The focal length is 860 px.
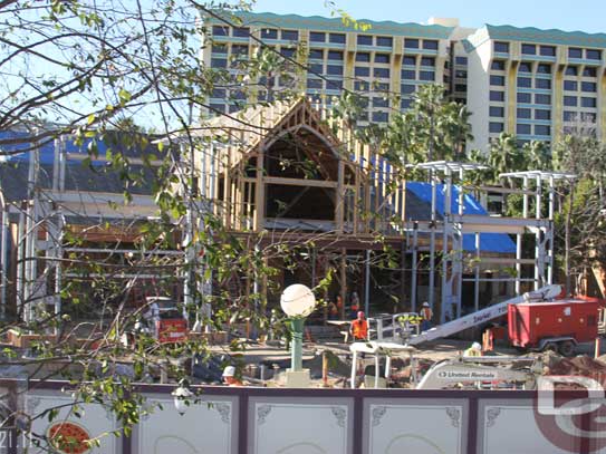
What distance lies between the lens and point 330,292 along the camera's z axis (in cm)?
3172

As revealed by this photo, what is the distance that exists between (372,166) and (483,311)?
20594 millimetres

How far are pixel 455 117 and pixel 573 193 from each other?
12646 millimetres

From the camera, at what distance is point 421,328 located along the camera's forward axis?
85.6ft

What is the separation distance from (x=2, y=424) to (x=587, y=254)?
39.3 m

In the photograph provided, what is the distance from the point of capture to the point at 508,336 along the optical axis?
25277mm

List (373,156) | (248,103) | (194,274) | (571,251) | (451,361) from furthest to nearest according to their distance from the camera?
1. (571,251)
2. (451,361)
3. (373,156)
4. (248,103)
5. (194,274)

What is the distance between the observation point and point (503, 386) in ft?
39.0

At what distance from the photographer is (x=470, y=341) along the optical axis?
27.0 m

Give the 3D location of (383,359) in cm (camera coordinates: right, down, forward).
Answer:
(156, 258, 1661)

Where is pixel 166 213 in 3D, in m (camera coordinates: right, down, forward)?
(-0.70, -0.07, 4.38)

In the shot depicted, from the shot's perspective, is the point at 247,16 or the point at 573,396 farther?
the point at 573,396

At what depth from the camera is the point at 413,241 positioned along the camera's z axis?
93.3 feet

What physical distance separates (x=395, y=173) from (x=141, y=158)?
207 centimetres

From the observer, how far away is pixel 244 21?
6543mm

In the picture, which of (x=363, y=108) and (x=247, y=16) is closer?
(x=363, y=108)

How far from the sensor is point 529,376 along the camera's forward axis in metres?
11.3

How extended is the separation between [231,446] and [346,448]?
1.08m

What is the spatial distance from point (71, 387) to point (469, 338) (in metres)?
21.6

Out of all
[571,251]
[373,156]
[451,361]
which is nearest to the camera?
[373,156]

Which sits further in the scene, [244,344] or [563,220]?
[563,220]

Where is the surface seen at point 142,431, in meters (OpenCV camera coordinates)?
(-1.50, 1.91, 7.99)

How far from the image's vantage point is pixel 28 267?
39.9 ft
